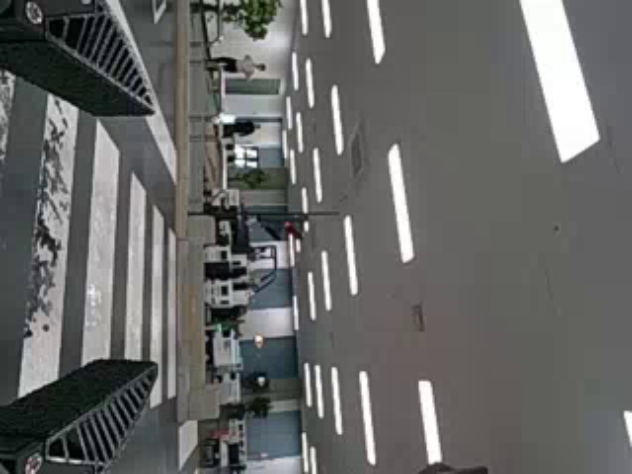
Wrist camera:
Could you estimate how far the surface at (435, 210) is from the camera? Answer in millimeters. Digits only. 3736
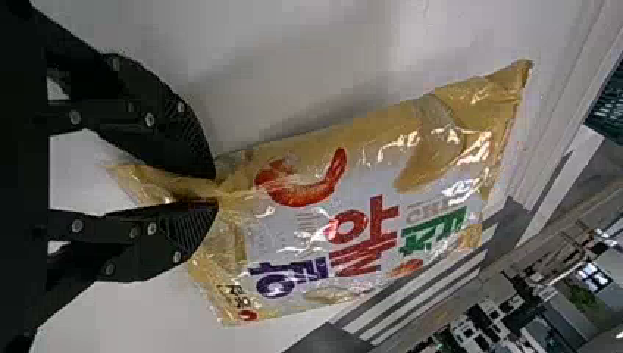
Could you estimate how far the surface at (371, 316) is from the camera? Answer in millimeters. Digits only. 4009
